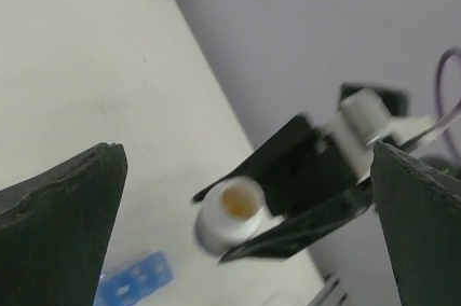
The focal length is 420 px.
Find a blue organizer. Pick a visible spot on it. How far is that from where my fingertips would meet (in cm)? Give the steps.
Where the fingertips would meet: pixel (245, 152), depth ≈ 14.9 cm
Blue organizer: pixel (123, 288), depth ≈ 48.4 cm
Forward = object depth − fingertip depth = 48.4 − 14.9 = 33.5 cm
Right of the fingertips ≈ -14.0 cm
Down from the fingertips ≈ 19.8 cm
Total distance = √(forward² + right² + down²) = √(33.5² + (-14.0)² + 19.8²) = 41.4 cm
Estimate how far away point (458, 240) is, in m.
0.086
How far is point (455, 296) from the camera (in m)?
0.087
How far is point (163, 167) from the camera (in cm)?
64.8
